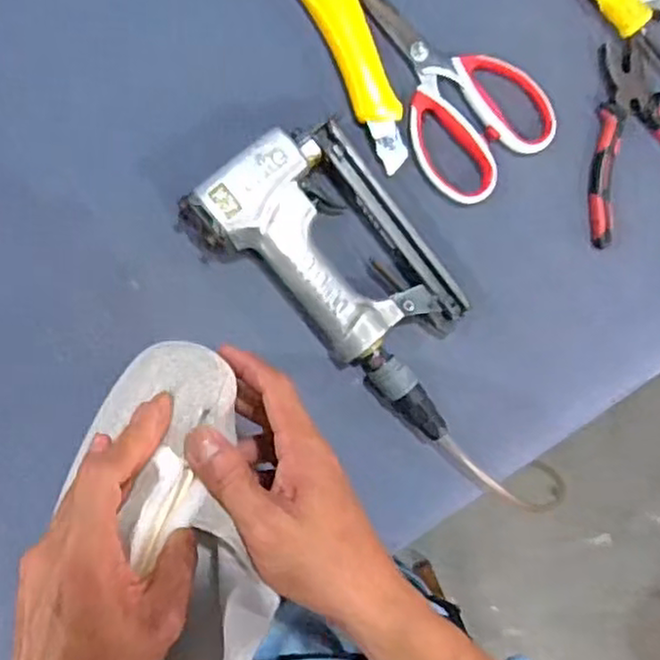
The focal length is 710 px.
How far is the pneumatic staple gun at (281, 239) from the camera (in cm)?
52.7
